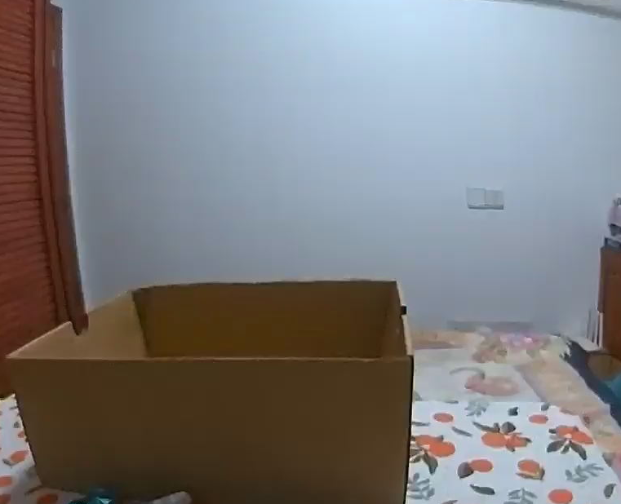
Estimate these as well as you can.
The range from the camera to the point at (x=14, y=198) is 1.16 metres.
For the point at (x=188, y=395) versus the point at (x=517, y=98), closer to the camera is the point at (x=188, y=395).
The range from the camera to the point at (x=423, y=146) is 2.14 metres.
From where the picture was taken, the point at (x=584, y=130) is about 2.04 metres away.
Taking depth into account, the point at (x=584, y=130) and the point at (x=423, y=146) are 0.78 metres apart.
